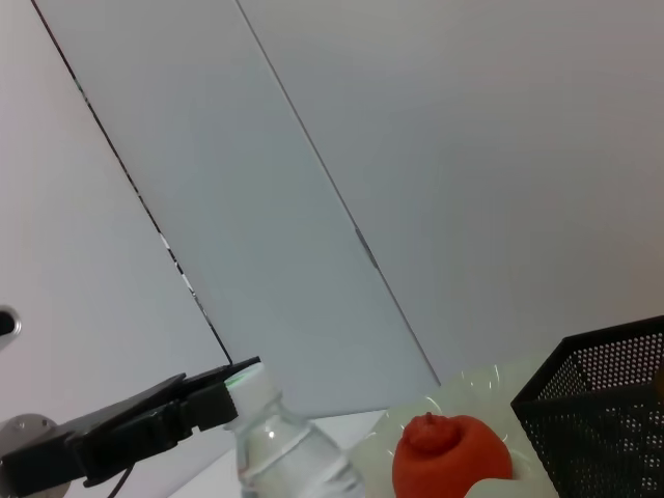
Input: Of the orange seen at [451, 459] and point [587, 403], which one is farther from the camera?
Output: The orange seen at [451, 459] is more distant.
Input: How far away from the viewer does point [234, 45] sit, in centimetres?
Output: Around 68cm.
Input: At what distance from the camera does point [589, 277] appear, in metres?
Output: 0.50m, roughly.
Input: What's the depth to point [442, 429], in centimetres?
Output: I'd estimate 45cm.
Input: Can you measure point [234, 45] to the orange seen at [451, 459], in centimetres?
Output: About 48cm, straight-line.
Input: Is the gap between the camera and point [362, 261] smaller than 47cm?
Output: No
